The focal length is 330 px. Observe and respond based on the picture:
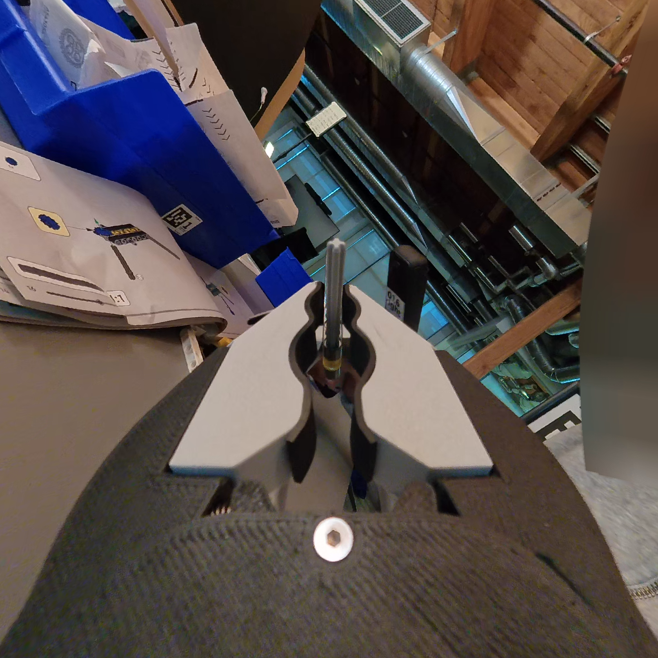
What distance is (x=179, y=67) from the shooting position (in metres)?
0.270

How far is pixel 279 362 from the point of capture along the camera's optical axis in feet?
0.296

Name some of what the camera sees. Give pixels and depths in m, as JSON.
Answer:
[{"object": "thin grey axle", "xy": [334, 288], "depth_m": 0.138}]

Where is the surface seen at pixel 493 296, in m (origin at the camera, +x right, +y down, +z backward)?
(2.428, -0.505, -4.726)

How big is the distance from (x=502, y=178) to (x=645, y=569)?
310.8 cm

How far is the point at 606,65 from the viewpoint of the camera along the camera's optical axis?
188.9 centimetres

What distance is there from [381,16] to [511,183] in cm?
183.1

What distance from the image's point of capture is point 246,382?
0.085m

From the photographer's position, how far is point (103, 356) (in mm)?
162

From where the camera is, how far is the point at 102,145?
0.232 meters

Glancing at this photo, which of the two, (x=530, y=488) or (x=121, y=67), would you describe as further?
(x=121, y=67)

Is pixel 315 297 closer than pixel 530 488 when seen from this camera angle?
No

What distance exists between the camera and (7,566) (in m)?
0.087

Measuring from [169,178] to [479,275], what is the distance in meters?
5.029

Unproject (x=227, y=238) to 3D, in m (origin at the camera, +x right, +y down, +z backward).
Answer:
(-0.127, -0.116, -0.414)

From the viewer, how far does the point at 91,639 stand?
44 millimetres

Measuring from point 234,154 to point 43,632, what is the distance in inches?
13.07

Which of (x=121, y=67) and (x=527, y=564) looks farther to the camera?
(x=121, y=67)
